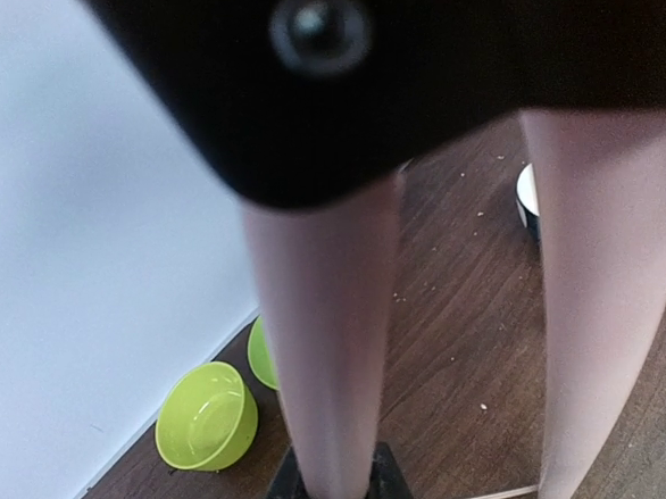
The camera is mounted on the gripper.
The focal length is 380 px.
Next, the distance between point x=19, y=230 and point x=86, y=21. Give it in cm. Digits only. 22.9
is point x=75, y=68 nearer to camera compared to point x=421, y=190 yes
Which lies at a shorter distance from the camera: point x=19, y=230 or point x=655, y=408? point x=655, y=408
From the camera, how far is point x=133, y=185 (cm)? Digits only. 37.4
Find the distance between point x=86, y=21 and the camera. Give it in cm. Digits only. 29.4
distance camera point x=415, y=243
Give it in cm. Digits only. 42.7
